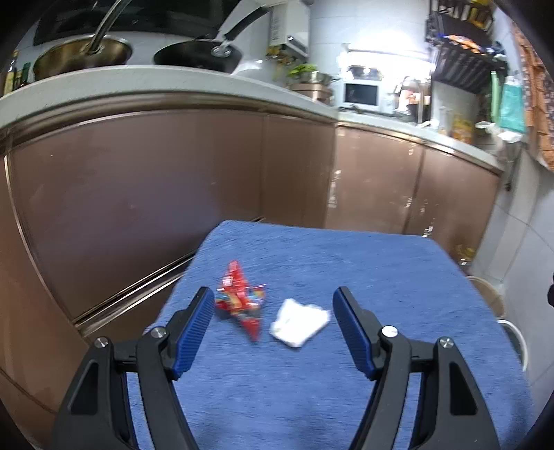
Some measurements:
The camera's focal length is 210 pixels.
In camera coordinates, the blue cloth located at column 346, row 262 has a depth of 375 mm.
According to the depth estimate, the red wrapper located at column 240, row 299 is 231 mm from the camera.
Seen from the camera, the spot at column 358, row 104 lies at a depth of 1222 mm.
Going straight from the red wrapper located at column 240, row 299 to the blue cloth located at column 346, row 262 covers 225 mm.
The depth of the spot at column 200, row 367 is 189 mm.
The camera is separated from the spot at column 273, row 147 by 571 mm.
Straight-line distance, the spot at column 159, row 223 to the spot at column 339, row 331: 343 mm.
